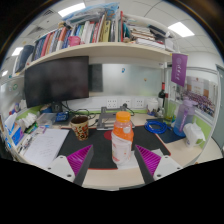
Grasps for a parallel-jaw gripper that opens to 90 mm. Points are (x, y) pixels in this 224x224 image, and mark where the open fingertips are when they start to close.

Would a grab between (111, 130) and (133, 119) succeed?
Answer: Yes

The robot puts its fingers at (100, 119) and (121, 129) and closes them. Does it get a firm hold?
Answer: No

